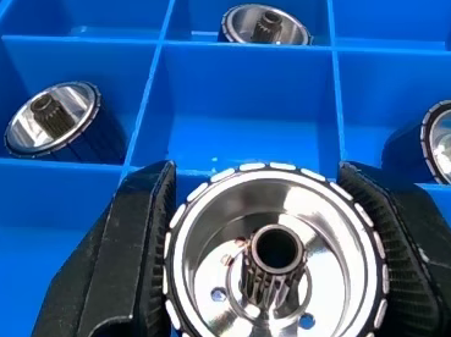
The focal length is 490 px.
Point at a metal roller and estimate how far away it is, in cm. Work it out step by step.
Pixel: (276, 279)
Edge pixels: (165, 277), (388, 277)
Span in the image = 388 - 165 = 223 px
Physical span ≈ 3.4 cm
Depth = focal length × physical span / span in the image = 490 × 3.4 / 223 = 7.5 cm
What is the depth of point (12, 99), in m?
0.166
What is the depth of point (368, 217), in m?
0.079
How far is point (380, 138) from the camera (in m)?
0.168
